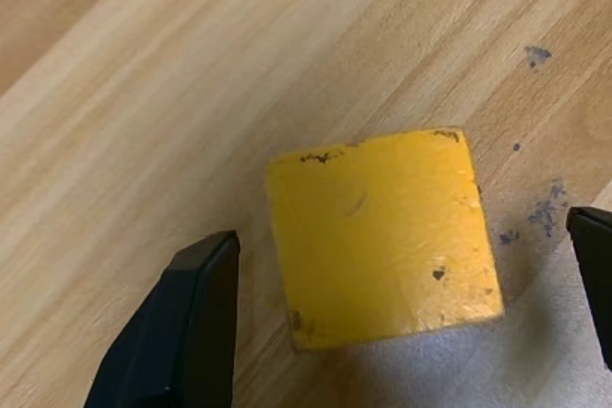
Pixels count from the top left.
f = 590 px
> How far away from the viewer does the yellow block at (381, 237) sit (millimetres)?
109 mm
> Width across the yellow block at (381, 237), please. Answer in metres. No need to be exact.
0.04 m
